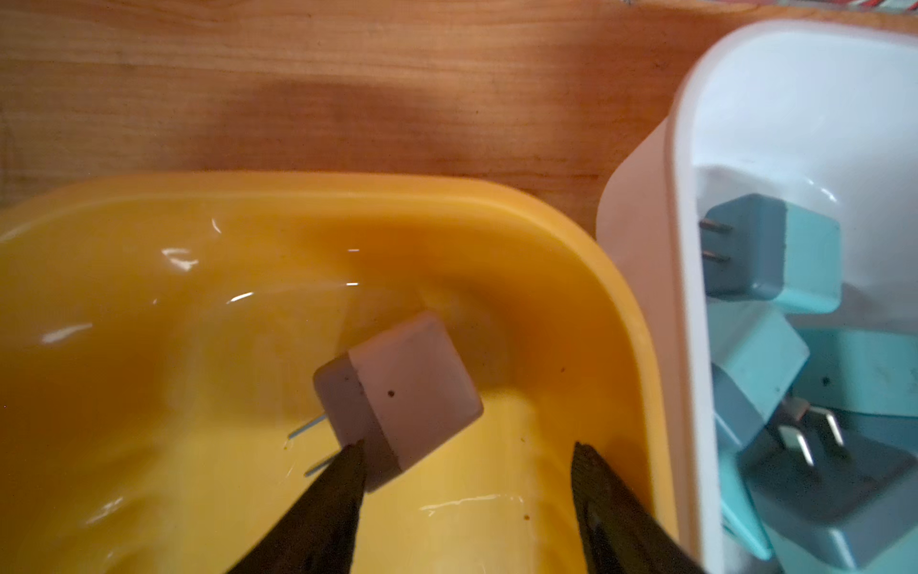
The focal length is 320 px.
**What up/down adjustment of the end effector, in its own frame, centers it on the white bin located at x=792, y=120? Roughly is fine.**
8 centimetres up.

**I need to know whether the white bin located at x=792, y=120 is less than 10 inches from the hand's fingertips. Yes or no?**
Yes.

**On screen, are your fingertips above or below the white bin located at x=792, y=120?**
Below.

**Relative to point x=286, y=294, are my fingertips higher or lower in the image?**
Lower.

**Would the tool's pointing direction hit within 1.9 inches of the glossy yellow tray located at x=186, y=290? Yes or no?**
No.

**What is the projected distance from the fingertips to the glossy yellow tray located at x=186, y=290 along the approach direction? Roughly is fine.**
Roughly 3 centimetres.

